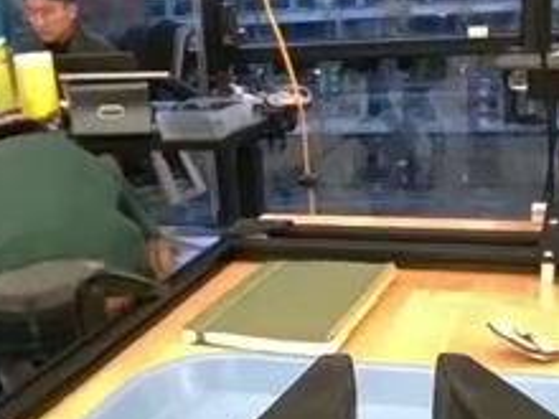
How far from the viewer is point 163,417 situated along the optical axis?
0.512m

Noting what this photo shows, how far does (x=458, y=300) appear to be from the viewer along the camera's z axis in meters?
0.690

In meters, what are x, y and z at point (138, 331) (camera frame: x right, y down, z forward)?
(-0.110, 0.096, 0.647)

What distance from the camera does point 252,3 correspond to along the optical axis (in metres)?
3.573

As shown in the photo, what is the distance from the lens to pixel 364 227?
33.90 inches

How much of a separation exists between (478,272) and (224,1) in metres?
3.028

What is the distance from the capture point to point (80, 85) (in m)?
2.257

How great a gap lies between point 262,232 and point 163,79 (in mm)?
1584

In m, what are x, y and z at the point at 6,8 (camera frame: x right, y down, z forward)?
(-1.201, -0.882, 3.718)

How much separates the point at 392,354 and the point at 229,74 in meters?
3.136

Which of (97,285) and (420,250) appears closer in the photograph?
(97,285)

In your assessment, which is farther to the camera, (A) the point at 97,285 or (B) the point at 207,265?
(B) the point at 207,265

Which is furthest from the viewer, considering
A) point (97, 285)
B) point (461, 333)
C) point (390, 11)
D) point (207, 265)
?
point (390, 11)

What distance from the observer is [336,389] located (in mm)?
92

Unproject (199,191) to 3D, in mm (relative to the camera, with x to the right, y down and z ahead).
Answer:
(-314, -68, 3295)

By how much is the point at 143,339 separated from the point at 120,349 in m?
0.028

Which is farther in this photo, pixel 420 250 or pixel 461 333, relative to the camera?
pixel 420 250

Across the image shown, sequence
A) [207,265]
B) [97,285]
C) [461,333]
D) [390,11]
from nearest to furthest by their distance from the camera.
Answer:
[461,333] → [97,285] → [207,265] → [390,11]

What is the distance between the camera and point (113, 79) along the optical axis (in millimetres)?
2248

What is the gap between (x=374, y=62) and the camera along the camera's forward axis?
11.453 ft

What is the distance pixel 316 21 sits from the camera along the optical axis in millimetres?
3518

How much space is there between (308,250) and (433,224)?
13.8cm

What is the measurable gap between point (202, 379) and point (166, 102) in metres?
1.924
